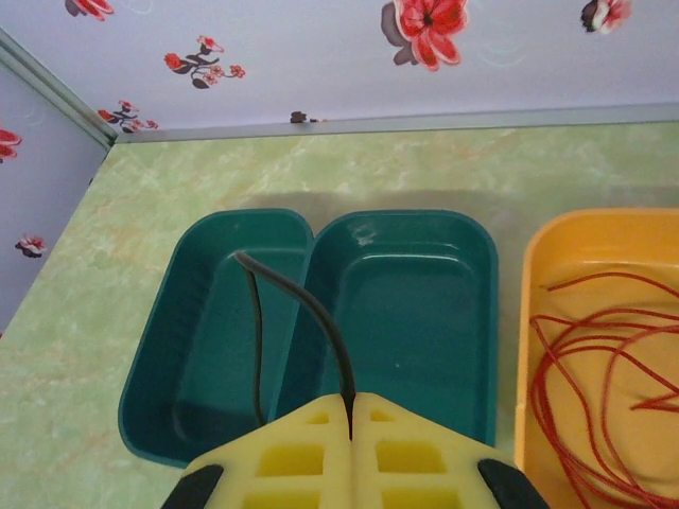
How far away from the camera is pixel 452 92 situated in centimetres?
47.9

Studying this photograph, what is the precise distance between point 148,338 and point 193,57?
36.6cm

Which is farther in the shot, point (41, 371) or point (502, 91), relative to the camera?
point (41, 371)

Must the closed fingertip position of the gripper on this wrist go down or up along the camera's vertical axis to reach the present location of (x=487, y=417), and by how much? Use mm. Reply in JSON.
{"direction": "down", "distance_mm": 72}

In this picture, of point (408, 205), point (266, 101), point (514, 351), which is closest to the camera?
point (514, 351)

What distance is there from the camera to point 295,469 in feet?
0.238

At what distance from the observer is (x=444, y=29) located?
41.4 cm

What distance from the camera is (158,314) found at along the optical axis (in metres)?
0.415

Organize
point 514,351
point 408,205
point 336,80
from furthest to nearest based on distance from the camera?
point 336,80 → point 408,205 → point 514,351

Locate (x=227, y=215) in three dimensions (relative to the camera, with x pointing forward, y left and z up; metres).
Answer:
(0.441, 0.122, 0.042)

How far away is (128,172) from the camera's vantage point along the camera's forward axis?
2.138 feet

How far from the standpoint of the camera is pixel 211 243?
46.6 cm

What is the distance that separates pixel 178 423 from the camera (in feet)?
1.355

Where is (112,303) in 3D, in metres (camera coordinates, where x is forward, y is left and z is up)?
(0.530, 0.297, -0.063)

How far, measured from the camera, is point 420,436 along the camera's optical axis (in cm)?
7.2

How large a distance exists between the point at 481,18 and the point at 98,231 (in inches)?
22.65

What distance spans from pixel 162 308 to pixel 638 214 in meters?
0.427

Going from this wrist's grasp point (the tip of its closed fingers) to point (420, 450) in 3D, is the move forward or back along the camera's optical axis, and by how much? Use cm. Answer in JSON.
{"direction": "back", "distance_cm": 2.1}

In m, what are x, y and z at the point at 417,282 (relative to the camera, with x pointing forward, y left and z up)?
(0.398, -0.072, -0.026)

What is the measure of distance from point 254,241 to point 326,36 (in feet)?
0.795

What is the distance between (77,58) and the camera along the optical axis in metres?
0.598

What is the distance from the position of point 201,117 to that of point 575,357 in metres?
0.597

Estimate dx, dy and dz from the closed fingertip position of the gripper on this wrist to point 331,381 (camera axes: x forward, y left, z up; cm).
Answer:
(28.7, 1.2, -7.9)

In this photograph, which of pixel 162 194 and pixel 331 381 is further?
pixel 162 194

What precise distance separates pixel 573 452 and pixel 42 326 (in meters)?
0.633

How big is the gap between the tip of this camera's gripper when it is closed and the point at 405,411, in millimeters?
17
